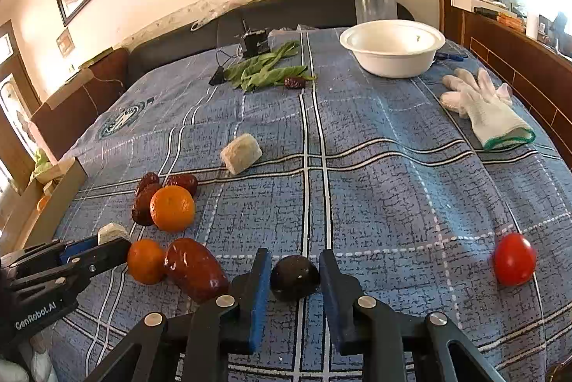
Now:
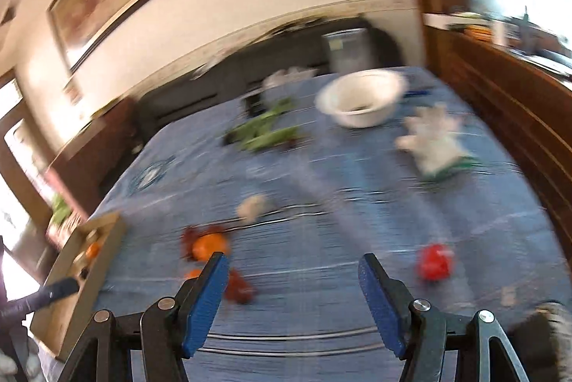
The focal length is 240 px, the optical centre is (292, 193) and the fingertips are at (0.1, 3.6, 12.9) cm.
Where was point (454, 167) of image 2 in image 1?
[511, 139]
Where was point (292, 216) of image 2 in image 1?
[296, 169]
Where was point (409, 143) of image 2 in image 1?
[455, 100]
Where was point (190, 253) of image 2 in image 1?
[144, 211]
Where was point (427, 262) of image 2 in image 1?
[507, 258]
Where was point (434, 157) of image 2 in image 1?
[487, 123]
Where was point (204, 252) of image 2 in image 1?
[159, 210]
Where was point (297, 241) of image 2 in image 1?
[302, 206]
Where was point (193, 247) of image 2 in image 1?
[151, 204]
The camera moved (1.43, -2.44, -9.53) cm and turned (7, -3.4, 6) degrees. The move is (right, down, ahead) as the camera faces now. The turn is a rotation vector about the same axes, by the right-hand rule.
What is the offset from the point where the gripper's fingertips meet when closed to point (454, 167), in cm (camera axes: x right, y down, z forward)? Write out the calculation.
In image 1: (511, 139)
Lens distortion: too large to triangulate
Depth by eye ≈ 24.1 cm
Right of the camera ≈ 19.7 cm
Down from the camera ≈ -3.1 cm
Offset = (right, down, depth) - fingertips = (19.7, -3.1, 24.1) - (0.1, 3.6, 12.9) = (19.6, -6.7, 11.2) cm
Would closing now pinch that exact spot? no
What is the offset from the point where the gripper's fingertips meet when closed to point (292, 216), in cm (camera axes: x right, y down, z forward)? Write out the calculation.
In image 1: (296, 169)
Lens distortion: small
With the camera's turn undone = (296, 169) rotated by (-7, 3.4, -6) degrees = (309, 197)
Shift in y = 197 - 216 = -19 px
Pixels from centre = 197 - 193 = 4 px
Depth = (focal length * move down - pixels from centre * move ahead) / shift = (240 * (-2.44) - 4 * (-9.53)) / (-19) = (-585.6 - (-38.12)) / (-19) = -547.48 / (-19) = 28.8 cm
Right of the camera = (x - centre x) * depth / focal length = (292 - 292) * 28.8 / 240 = 0.0 cm
Down from the camera = (y - centre y) * depth / focal length = (216 - 193) * 28.8 / 240 = 2.8 cm
Offset = (right, down, depth) - fingertips = (0.0, 2.8, 28.8) - (0.1, 3.6, 12.9) = (-0.1, -0.8, 15.9) cm
Would closing now pinch that exact spot? no
